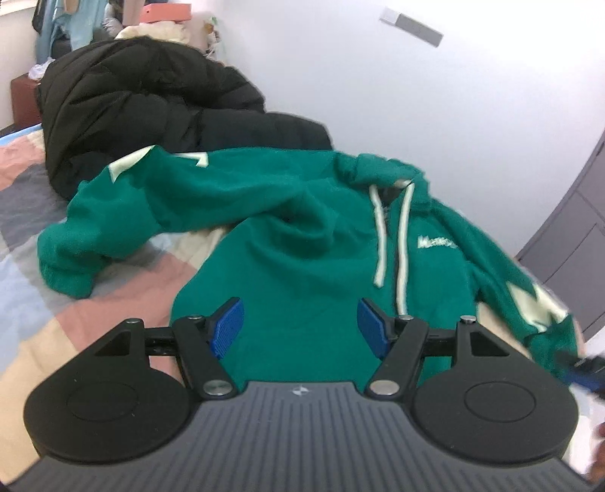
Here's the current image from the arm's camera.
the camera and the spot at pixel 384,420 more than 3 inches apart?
No
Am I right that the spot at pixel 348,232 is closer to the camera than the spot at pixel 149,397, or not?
No
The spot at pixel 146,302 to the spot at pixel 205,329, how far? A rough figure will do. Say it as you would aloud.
Nine inches
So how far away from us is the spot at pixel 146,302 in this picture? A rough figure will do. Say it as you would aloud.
Eleven inches
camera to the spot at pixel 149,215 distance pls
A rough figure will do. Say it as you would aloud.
Eleven inches
